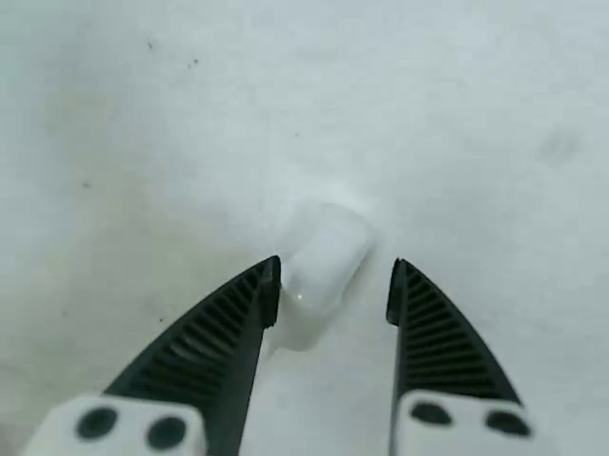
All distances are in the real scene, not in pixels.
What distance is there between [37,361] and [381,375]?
141mm

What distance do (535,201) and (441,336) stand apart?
6.6cm

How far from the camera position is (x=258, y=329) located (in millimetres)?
120

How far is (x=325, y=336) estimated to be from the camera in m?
0.171

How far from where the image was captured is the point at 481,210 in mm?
140

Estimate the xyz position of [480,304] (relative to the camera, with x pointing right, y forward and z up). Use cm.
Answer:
(6.1, 15.8, -2.8)

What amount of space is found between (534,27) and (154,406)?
127 mm

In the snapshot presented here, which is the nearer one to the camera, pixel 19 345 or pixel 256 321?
pixel 256 321

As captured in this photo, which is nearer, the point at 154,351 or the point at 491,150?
the point at 154,351

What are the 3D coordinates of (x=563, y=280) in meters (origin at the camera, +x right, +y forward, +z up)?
(0.089, 0.153, -0.019)

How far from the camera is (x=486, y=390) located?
0.281 feet

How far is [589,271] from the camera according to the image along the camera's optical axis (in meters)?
0.151

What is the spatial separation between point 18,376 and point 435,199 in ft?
0.597

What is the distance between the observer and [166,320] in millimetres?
163

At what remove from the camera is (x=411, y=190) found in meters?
0.136

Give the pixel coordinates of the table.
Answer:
(142, 114)

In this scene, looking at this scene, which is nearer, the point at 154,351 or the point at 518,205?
the point at 154,351

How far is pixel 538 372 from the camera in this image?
17.5cm
